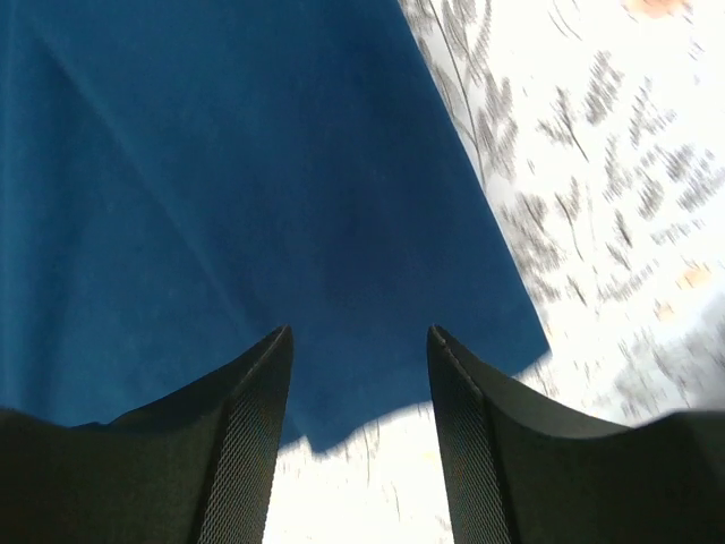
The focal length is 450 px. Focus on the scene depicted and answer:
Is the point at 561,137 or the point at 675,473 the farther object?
the point at 561,137

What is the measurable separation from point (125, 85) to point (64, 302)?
102mm

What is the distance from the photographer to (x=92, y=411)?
0.225 meters

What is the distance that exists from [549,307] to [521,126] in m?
0.081

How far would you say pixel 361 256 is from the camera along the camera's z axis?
0.602ft

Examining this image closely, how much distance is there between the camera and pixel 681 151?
0.546 feet

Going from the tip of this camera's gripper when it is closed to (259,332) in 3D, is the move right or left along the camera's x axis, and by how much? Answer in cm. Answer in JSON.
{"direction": "left", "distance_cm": 4.5}

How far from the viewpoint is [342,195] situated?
0.172 meters

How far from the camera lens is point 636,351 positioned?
0.680ft

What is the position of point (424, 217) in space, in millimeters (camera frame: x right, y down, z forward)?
(24, -24, 175)

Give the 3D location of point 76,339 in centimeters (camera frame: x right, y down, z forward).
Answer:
(-13.3, 2.9, 20.5)

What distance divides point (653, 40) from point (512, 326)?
11.7 cm

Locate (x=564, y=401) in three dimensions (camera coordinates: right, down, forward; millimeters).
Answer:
(101, 62, 221)

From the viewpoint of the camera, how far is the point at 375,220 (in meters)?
0.176

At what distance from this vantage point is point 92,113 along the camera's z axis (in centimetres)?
15.9

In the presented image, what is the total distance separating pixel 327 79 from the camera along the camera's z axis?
0.152 meters

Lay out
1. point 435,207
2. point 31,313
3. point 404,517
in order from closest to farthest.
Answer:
point 435,207 → point 31,313 → point 404,517

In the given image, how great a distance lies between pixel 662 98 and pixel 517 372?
124 mm

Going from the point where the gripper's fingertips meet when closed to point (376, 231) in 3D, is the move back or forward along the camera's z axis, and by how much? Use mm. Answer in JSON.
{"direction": "forward", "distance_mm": 29}

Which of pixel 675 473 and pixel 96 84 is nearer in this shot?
pixel 675 473

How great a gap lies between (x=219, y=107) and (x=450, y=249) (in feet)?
0.335

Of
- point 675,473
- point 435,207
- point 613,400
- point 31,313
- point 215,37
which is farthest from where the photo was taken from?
point 613,400

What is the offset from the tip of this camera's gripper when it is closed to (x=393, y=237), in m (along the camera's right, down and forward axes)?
(0.014, -0.035, 0.030)

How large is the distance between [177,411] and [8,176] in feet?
0.503

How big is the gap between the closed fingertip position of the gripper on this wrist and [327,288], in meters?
0.046

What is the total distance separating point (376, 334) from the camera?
0.200 m
